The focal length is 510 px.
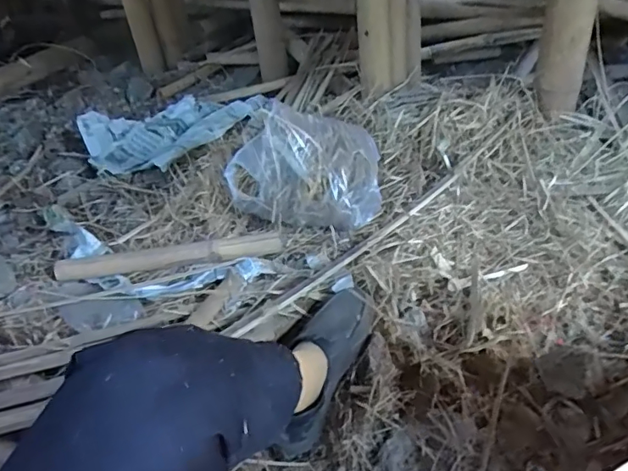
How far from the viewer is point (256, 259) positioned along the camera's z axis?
982 mm

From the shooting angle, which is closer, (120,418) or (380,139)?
(120,418)

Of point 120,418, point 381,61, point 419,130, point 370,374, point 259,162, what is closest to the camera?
point 120,418

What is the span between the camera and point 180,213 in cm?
108.1

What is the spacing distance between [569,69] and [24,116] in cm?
160.3

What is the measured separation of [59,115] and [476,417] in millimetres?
1560

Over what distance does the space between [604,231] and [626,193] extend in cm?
11.0

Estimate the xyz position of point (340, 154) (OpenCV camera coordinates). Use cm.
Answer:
(5.2, -16.0, 99.8)

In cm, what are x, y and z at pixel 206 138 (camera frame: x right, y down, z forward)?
(-29.5, -26.6, 138.6)

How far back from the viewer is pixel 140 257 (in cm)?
100.0

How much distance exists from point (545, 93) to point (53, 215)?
1.149m

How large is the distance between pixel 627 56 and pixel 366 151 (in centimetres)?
127.2

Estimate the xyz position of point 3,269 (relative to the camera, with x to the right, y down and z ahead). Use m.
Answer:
(-0.627, 0.069, 1.024)

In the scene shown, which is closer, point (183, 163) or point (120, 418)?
point (120, 418)

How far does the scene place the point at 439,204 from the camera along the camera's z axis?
1.031m

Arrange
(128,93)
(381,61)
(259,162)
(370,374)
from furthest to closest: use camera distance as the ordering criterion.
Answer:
(128,93), (381,61), (259,162), (370,374)

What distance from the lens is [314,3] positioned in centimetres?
190.2

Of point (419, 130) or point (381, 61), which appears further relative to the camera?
point (381, 61)

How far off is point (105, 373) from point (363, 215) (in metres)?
0.731

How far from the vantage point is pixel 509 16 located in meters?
1.522

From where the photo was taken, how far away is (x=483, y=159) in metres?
1.117

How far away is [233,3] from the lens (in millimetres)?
1988

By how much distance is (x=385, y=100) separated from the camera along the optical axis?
131.5 centimetres
